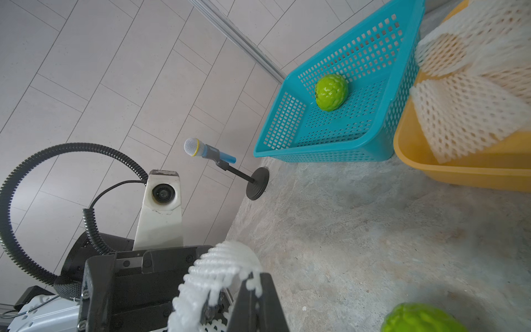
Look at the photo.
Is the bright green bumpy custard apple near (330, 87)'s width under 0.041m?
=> No
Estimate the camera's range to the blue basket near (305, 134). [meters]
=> Around 0.545m
